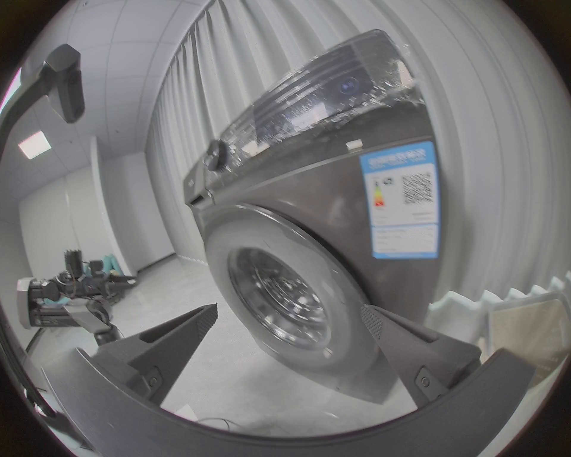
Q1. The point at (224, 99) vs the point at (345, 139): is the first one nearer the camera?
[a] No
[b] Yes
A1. [a] No

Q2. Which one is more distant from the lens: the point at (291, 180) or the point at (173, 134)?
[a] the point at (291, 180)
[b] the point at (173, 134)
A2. [b] the point at (173, 134)

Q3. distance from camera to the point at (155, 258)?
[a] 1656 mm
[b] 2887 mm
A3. [b] 2887 mm

